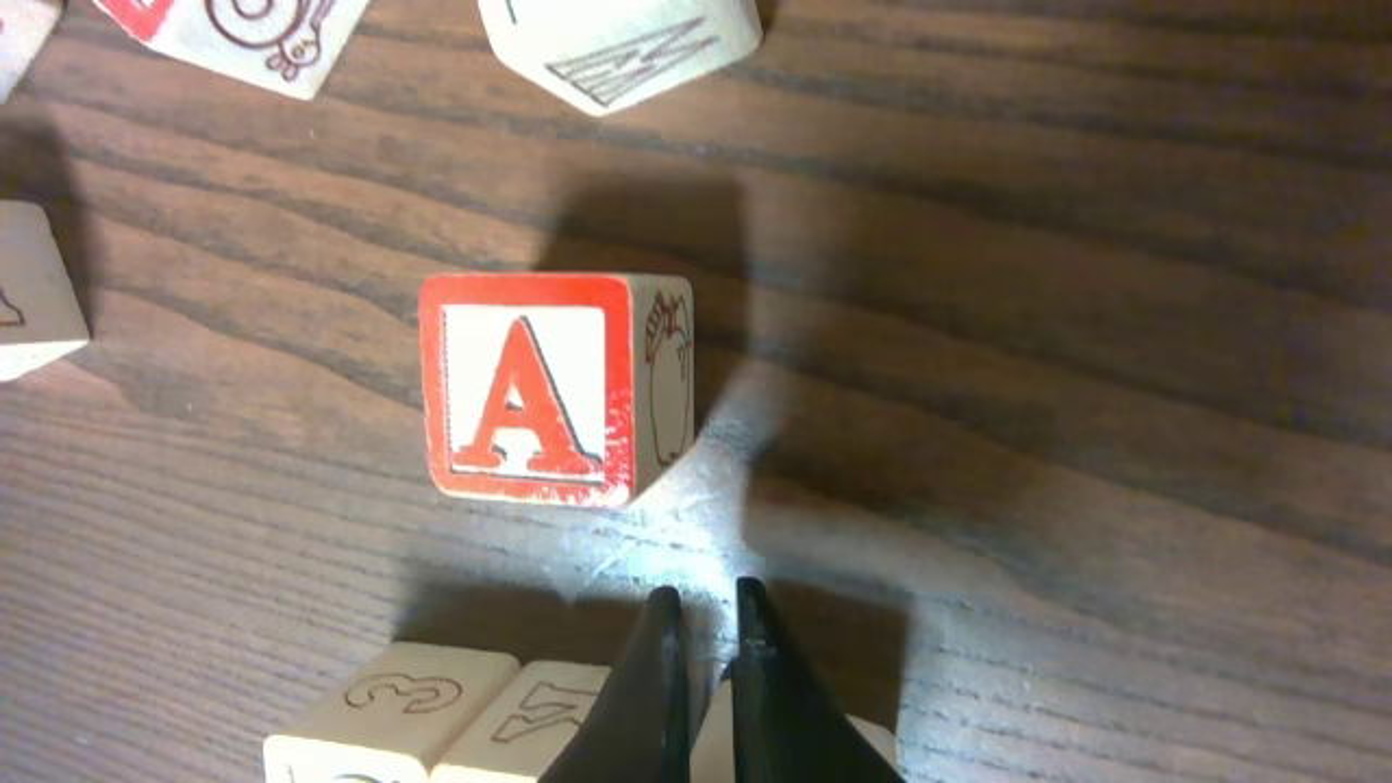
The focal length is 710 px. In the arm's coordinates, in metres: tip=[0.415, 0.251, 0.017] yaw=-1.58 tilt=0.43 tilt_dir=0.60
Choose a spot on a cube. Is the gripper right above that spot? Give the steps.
Cube: at (612, 51)
Where the gripper would land: (726, 584)
Offset right in the image ≈ -0.010 m
Offset up in the image ≈ 0.078 m
Image right, in the arm's axes = (cos(yaw), sin(yaw)) = (cos(-1.58), sin(-1.58)) = (-0.009, -1.000)
Image up, in the arm's axes = (-sin(yaw), cos(yaw)) = (1.000, -0.009)
Move = offset right × image right + offset up × image up = -0.010 × (-0.009, -1.000) + 0.078 × (1.000, -0.009) = (0.078, 0.009) m
Target = tip + move = (0.415, 0.251) + (0.078, 0.009) = (0.493, 0.260) m
Distance to move = √(0.078² + 0.009²) = 0.079 m
Lined up (within 0.02 m)? 0.079 ≥ 0.02, so no
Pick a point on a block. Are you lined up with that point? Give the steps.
Block: at (557, 351)
Where the gripper would land: (726, 584)
Offset right in the image ≈ -0.014 m
Offset up in the image ≈ 0.040 m
Image right, in the arm's axes = (cos(yaw), sin(yaw)) = (cos(-1.58), sin(-1.58)) = (-0.009, -1.000)
Image up, in the arm's axes = (-sin(yaw), cos(yaw)) = (1.000, -0.009)
Move = offset right × image right + offset up × image up = -0.014 × (-0.009, -1.000) + 0.040 × (1.000, -0.009) = (0.040, 0.014) m
Target = tip + move = (0.415, 0.251) + (0.040, 0.014) = (0.455, 0.265) m
Distance to move = √(0.040² + 0.014²) = 0.042 m
Lined up (within 0.02 m)? 0.042 ≥ 0.02, so no
